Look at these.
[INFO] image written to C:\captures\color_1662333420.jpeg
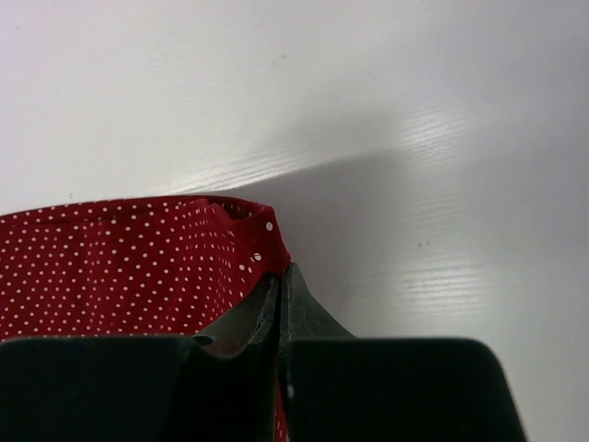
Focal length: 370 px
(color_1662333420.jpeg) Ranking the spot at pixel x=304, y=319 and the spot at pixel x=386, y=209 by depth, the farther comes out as the spot at pixel x=386, y=209.
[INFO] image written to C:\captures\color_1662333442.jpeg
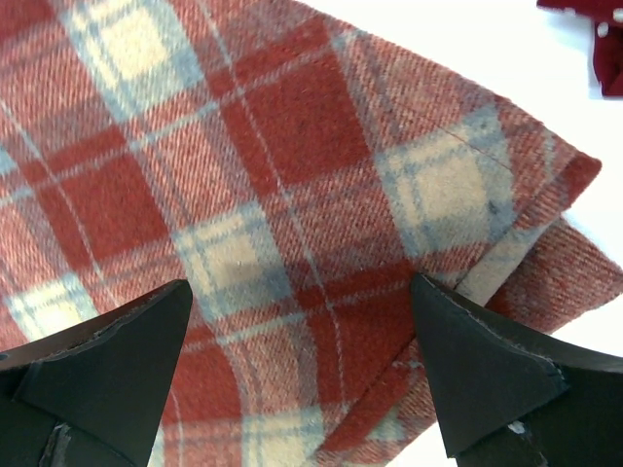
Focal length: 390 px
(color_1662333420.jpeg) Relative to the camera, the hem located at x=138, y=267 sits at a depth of 316 mm.
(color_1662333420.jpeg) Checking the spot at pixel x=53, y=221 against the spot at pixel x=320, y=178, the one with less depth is the spot at pixel x=320, y=178.
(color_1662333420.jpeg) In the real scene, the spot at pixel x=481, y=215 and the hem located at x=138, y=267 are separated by 281 mm, point to point.
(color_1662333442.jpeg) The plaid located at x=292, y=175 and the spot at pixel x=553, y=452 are 110 mm apart.
